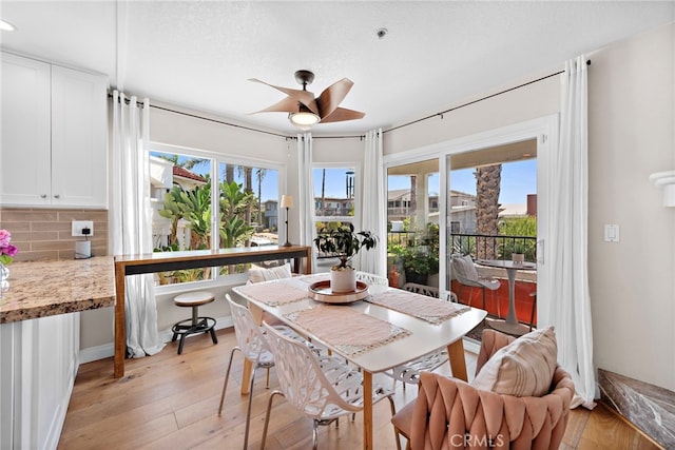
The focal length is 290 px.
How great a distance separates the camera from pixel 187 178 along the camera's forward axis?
129 inches

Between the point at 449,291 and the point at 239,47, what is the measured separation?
291cm

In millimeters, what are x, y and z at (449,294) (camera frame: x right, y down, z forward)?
(1193, 740, 3033)

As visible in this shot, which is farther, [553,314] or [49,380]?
[553,314]

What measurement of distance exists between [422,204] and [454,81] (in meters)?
1.33

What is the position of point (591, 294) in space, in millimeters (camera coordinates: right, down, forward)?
(1841, 505, 2072)

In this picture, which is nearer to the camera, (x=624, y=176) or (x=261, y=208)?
(x=624, y=176)

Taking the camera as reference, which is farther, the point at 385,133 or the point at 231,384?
the point at 385,133

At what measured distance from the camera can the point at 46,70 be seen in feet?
7.04

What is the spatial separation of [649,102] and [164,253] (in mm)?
3985

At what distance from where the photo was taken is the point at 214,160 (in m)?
3.38

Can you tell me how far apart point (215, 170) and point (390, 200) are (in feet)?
7.16

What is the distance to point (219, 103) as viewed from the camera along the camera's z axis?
9.73 feet

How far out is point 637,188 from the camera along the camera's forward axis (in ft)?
6.23

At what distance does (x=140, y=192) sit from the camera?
8.90 ft

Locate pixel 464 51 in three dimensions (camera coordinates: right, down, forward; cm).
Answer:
(90, -124, 203)

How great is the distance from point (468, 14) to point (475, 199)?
64.8 inches

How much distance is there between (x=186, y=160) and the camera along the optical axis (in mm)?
3254

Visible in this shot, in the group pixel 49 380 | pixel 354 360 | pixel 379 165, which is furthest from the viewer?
pixel 379 165

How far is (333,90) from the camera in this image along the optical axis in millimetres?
1860

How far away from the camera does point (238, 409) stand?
191 centimetres

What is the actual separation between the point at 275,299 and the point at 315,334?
0.61 meters

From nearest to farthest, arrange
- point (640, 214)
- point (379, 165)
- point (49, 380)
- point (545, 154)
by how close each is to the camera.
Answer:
point (49, 380), point (640, 214), point (545, 154), point (379, 165)
